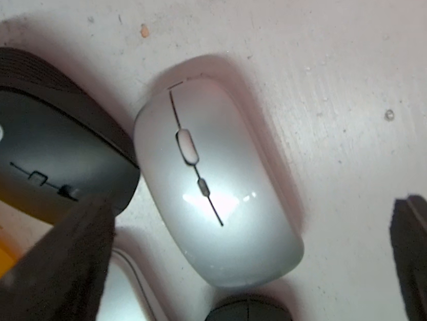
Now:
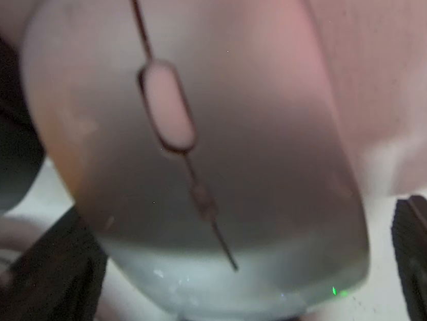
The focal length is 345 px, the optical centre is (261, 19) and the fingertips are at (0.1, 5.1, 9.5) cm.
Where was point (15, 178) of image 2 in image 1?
[127, 188]
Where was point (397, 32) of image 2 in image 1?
[289, 109]
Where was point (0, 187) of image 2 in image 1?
[121, 193]
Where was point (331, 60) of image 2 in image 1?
[255, 127]
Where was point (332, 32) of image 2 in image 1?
[258, 112]
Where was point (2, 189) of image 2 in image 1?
[121, 195]
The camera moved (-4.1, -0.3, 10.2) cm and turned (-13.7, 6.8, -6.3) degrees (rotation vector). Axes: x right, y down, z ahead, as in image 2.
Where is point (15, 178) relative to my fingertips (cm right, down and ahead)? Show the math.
Same point in image 1: (127, 188)
Lens distortion: small, but non-square pixels can throw off triangulation
Depth by eye ≈ 7.6 cm
Right of the camera ≈ -5.4 cm
Down from the camera ≈ 3.3 cm
Offset = (right, down, depth) - fingertips = (-5.4, 3.3, 7.6) - (0.1, 5.1, 9.5) = (-5.5, -1.8, -1.9) cm
Between the fingers? no
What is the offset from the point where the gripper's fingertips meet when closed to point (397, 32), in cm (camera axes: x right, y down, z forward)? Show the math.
Same point in image 1: (289, 109)
Lens distortion: small
With the camera's turn undone = (289, 109) rotated by (13.7, -6.8, 6.3) degrees = (242, 25)
Shift in x = 242 - 397 = -155 px
Pixels from centre = 242 - 261 = -19 px
Depth = (focal length * move right - pixels from centre * move ahead) / shift = (345 * (-4.1) - (-19) * 10.2) / (-155) = (-1414.5 - (-193.8)) / (-155) = -1220.7 / (-155) = 7.9 cm
Right of the camera = (x - centre x) * depth / focal length = (397 - 261) * 7.9 / 345 = 3.1 cm
Down from the camera = (y - centre y) * depth / focal length = (32 - 19) * 7.9 / 345 = 0.3 cm
Offset = (right, down, depth) - fingertips = (3.1, 0.3, 7.9) - (0.1, 5.1, 9.5) = (3.0, -4.8, -1.6) cm
Between the fingers? no
